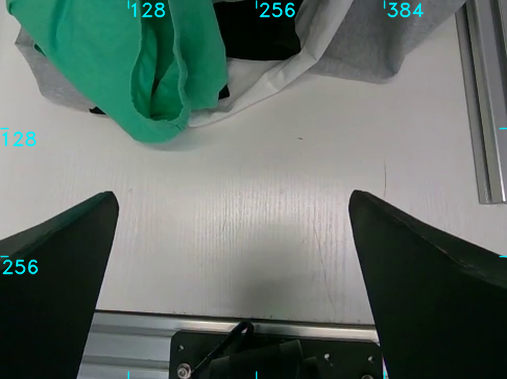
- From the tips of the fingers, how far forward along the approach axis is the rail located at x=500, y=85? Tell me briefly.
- Looks like 21.8 centimeters.
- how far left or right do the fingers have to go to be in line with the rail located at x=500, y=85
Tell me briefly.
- Probably 25.8 centimeters to the right.
